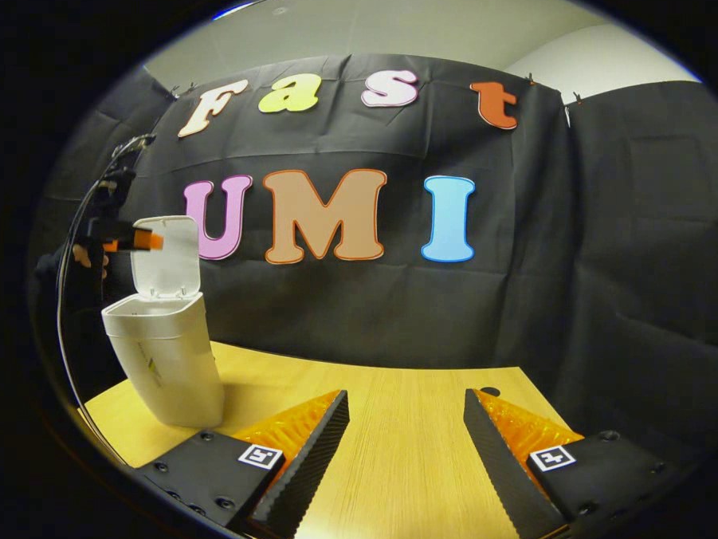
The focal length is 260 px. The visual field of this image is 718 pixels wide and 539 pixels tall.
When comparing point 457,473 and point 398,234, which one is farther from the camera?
point 398,234

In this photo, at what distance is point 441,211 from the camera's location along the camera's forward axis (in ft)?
2.368

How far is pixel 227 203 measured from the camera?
77.7 centimetres

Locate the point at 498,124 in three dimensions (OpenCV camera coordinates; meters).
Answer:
(0.440, -0.590, 0.686)

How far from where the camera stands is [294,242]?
0.769 metres

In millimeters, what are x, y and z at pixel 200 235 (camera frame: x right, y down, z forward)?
(-555, -149, 785)

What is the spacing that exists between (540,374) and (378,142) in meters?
1.058

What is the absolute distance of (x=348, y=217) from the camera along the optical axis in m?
0.747

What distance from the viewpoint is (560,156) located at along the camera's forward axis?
25.77 inches

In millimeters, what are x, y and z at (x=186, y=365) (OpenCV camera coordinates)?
(-308, 169, 351)

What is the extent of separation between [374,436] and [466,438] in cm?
18.0

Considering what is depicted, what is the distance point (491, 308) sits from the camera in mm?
720

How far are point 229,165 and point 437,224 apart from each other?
28.81 inches

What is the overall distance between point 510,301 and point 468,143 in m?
0.590

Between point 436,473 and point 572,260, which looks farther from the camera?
point 572,260

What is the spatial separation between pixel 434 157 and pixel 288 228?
497mm

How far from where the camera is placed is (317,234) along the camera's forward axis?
29.89 inches

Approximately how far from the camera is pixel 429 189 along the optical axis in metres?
0.722

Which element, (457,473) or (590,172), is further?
(590,172)

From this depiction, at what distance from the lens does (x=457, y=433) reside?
1.275 ft

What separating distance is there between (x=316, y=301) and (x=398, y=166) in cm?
51.6
